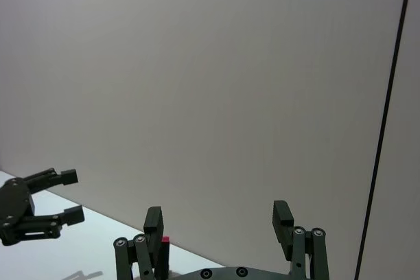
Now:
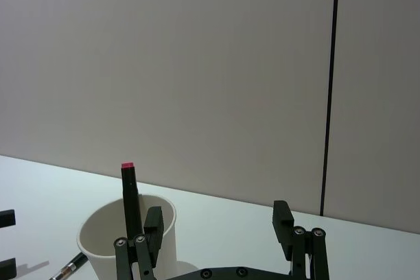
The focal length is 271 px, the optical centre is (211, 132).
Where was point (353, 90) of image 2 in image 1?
[397, 195]
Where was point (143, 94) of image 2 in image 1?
[180, 155]
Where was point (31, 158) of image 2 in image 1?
[56, 192]
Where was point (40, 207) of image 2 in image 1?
[58, 250]
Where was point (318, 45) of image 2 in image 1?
[365, 146]
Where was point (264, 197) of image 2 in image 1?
out of view
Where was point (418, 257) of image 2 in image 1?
out of view
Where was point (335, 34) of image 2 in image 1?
[384, 140]
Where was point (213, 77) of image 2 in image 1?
[253, 154]
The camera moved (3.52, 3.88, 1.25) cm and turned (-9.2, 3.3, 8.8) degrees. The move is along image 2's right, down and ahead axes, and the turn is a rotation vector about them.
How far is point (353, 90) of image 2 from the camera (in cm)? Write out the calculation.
In image 1: (397, 195)
Lens distortion: small
With the camera's turn undone = (397, 195) rotated by (9.2, -3.3, -8.8) degrees = (376, 123)
Parallax in y = 123 − 90 = 33 px
Pixels from centre = 123 − 132 = -9 px
Depth = (focal length × move down − pixels from centre × move ahead) / parallax = (271 × 3.88 − (-9) × 1.25) / 33 = (1051.48 − (-11.25)) / 33 = 1062.73 / 33 = 32.2 cm
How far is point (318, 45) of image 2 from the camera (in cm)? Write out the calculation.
In image 1: (365, 146)
Lens distortion: small
With the camera's turn undone = (365, 146) rotated by (9.2, -3.3, -8.8) degrees = (344, 81)
Parallax in y = 81 − 45 = 36 px
Pixels from centre = 81 − 132 = -51 px
Depth = (focal length × move down − pixels from centre × move ahead) / parallax = (271 × 3.88 − (-51) × 1.25) / 36 = (1051.48 − (-63.75)) / 36 = 1115.23 / 36 = 31.0 cm
